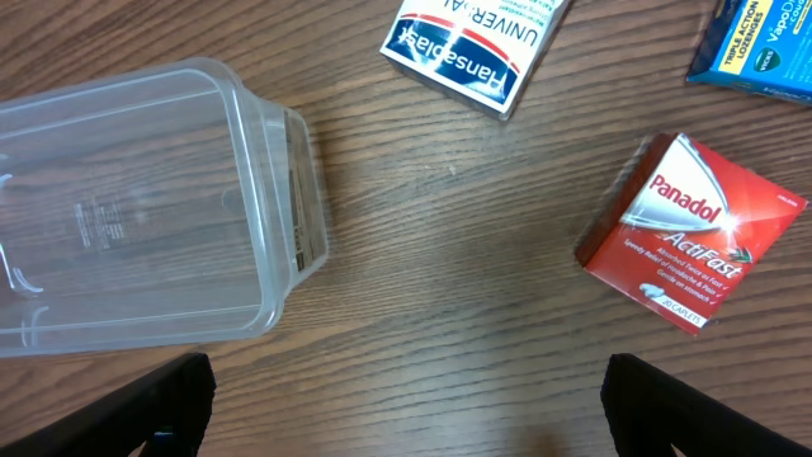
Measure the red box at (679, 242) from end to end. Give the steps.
True size ~ 8.5 cm
Edge pixels: (638, 301), (735, 164)
Size in the image = sqrt((735 - 638)**2 + (301 - 164)**2) = 168 px
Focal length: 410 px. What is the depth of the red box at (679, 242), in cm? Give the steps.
Depth = focal length * true size / size in the image = 410 * 8.5 / 168 = 20.7 cm
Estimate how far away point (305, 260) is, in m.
0.237
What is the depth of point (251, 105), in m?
0.191
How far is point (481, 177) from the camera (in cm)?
26.3
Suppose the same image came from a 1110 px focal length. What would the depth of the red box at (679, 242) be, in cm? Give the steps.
Depth = focal length * true size / size in the image = 1110 * 8.5 / 168 = 56.2 cm
